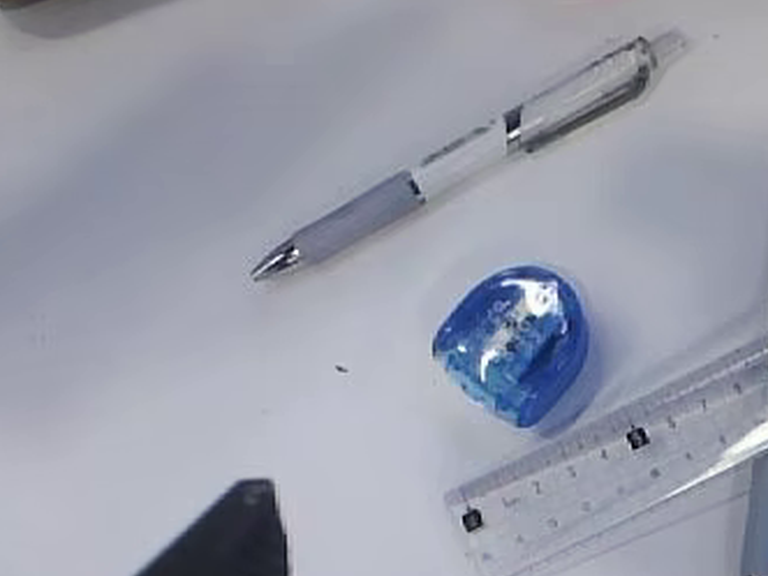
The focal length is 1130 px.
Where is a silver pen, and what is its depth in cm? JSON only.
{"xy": [623, 75], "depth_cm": 34.5}
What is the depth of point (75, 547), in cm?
32.2
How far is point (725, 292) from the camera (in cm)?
32.1
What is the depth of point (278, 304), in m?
0.34
